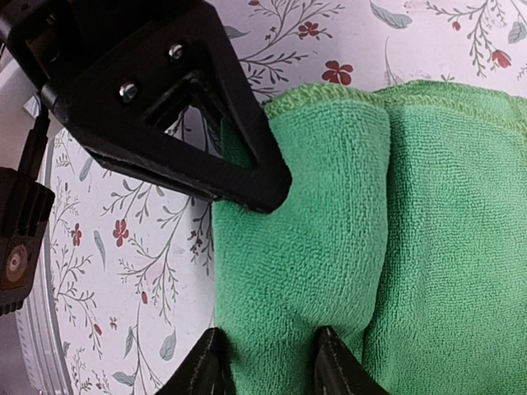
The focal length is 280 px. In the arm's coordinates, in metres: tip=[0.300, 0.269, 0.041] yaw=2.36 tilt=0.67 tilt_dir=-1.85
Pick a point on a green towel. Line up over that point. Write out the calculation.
Green towel: at (394, 244)
Spot straight below the gripper: (268, 338)
Error right in the picture ~ 0.045 m
Error up in the picture ~ 0.032 m
Picture right, in the arm's axes = (cos(yaw), sin(yaw)) = (cos(2.36), sin(2.36)) = (-0.710, 0.704)
Picture up, in the arm's axes = (-sin(yaw), cos(yaw)) = (-0.704, -0.710)
Move = error right * picture right + error up * picture up = 0.045 * (-0.710, 0.704) + 0.032 * (-0.704, -0.710) = (-0.054, 0.009) m
New position = tip + move = (0.300, 0.269) + (-0.054, 0.009) = (0.246, 0.278) m
Length of the move = sqrt((-0.054)**2 + 0.009**2) = 0.055 m
Lined up to begin with (within 0.02 m)? 0.055 >= 0.02, so no
